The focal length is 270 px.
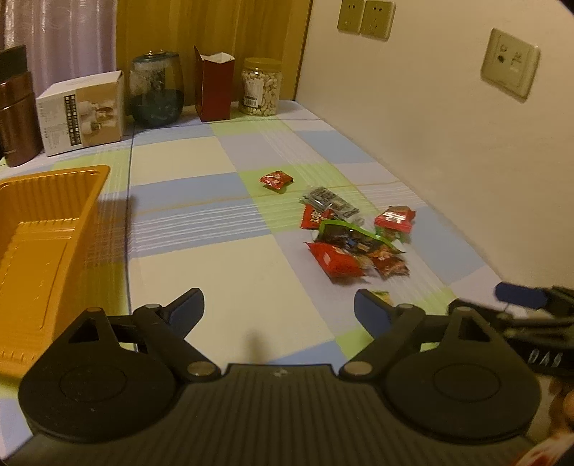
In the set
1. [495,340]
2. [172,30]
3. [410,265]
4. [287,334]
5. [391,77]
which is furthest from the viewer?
[172,30]

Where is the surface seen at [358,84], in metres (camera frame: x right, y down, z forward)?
(0.176, -0.318, 0.518)

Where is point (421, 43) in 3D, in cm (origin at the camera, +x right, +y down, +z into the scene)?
(25.1, -32.4, 34.0)

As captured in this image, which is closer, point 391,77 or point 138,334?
point 138,334

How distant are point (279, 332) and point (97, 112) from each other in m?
0.509

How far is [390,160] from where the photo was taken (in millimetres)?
494

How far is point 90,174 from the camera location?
0.276 m

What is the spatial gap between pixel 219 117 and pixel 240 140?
0.114m

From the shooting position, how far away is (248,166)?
1.430ft

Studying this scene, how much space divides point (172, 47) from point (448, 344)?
2.353 feet

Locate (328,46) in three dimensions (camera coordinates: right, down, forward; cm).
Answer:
(12.7, -46.1, 56.2)

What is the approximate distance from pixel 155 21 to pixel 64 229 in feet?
1.682

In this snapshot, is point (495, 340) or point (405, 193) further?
point (405, 193)

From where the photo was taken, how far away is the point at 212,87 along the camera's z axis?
50.8 cm

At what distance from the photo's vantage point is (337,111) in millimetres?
606

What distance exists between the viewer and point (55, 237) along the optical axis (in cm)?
26.2

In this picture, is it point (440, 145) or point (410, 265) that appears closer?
point (410, 265)

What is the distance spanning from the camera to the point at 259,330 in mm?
228

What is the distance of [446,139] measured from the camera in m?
0.365

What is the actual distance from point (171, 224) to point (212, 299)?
0.122m

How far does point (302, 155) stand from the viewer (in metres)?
0.490

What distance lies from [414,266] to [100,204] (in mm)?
439

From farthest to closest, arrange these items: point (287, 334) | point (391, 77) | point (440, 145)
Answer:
point (391, 77)
point (440, 145)
point (287, 334)
